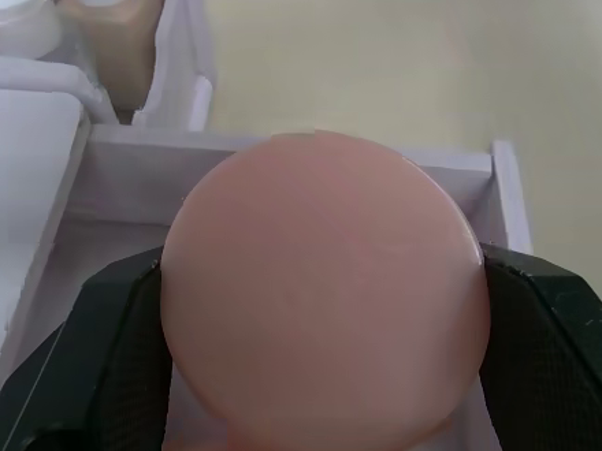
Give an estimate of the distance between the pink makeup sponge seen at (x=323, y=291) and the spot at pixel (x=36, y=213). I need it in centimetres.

5.9 cm or so.

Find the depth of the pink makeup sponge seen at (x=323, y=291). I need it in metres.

It's about 0.086 m away.

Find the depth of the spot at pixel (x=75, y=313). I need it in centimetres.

The depth is 7.7 cm.

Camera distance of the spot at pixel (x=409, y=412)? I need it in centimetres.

Maybe 8.2 cm.

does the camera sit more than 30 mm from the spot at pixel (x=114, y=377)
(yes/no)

Yes.

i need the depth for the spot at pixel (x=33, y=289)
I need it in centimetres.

Roughly 9.8 cm.

